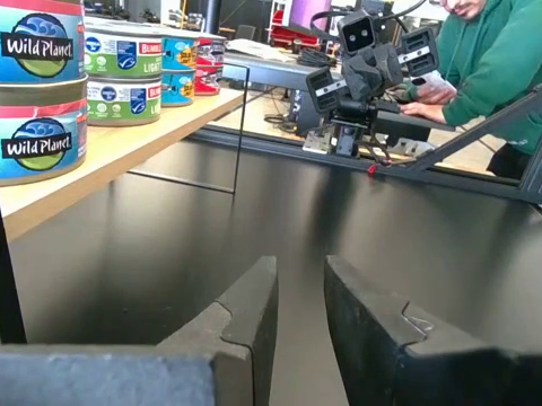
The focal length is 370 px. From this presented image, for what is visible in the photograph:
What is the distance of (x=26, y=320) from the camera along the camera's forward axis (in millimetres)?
293

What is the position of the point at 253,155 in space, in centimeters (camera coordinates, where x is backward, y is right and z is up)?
(-76.7, -3.7, 10.0)

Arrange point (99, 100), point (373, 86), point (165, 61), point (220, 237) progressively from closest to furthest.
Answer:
point (99, 100) < point (165, 61) < point (220, 237) < point (373, 86)

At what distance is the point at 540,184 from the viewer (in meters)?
0.71

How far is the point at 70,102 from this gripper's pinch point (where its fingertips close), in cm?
14.1

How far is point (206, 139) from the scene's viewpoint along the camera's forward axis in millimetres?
809

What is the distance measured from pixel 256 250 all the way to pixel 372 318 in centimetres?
37.3

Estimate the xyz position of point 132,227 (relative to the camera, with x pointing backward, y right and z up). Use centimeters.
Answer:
(-44.6, -17.0, -3.0)

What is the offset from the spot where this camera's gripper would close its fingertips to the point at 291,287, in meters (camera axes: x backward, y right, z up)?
(-0.272, 0.012, -0.068)

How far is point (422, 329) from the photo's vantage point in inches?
2.45

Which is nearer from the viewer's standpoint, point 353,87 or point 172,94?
point 172,94

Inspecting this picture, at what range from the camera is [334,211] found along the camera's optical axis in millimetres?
568

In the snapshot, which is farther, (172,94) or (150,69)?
(172,94)

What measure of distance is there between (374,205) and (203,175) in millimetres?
290

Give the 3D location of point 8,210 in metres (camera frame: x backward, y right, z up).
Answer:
(-0.150, -0.110, -0.003)

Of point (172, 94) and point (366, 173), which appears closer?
point (172, 94)

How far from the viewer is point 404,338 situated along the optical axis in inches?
2.34

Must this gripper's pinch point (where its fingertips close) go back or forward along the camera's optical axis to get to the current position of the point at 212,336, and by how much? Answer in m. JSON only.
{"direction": "back", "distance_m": 0.050}

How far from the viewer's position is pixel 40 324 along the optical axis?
0.960 feet

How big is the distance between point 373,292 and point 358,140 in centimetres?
69.8

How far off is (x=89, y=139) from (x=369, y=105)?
57.2 centimetres

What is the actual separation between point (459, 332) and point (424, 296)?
37.1cm

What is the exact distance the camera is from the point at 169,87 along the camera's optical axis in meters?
0.35

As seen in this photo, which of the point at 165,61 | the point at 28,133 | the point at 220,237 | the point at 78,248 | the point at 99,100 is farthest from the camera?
the point at 220,237

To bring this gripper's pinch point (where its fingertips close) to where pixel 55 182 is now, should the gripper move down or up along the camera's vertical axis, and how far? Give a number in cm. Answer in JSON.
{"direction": "up", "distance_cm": 3.0}

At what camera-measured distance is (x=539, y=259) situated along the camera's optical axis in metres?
0.51

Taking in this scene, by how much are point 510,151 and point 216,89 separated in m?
0.69
